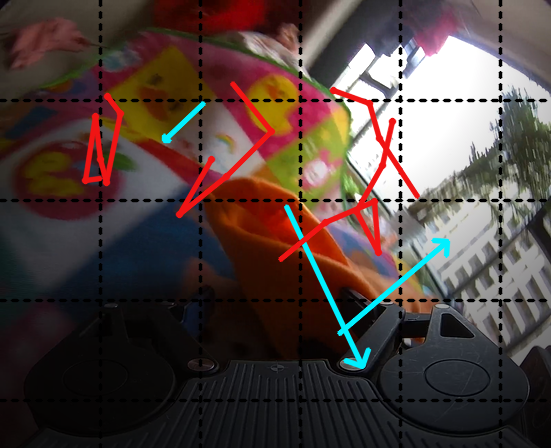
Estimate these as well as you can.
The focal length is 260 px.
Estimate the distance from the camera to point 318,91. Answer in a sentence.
The z-distance from the camera to point 318,91 is 510 mm.
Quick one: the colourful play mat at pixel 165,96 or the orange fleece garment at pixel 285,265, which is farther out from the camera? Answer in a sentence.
Of the orange fleece garment at pixel 285,265 and the colourful play mat at pixel 165,96, the camera is farther from the colourful play mat.
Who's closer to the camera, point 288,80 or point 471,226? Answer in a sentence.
Looking at point 288,80 and point 471,226, the camera sits closer to point 288,80.
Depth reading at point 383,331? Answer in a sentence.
The scene depth at point 383,331 is 76 mm.
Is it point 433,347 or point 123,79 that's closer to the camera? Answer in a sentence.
From the camera's viewpoint, the closer of point 433,347 and point 123,79 is point 433,347.
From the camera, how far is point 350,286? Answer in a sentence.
Measured from the camera, point 350,286 is 135 mm away.
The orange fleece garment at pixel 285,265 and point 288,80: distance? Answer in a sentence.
Between the orange fleece garment at pixel 285,265 and point 288,80, the distance is 470 mm.
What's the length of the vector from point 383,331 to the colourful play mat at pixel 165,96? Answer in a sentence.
A straight line from point 383,331 to the colourful play mat at pixel 165,96 would be 585 mm long.
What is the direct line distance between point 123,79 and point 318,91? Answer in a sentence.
The Euclidean distance from point 123,79 to point 318,91 measures 450 mm.
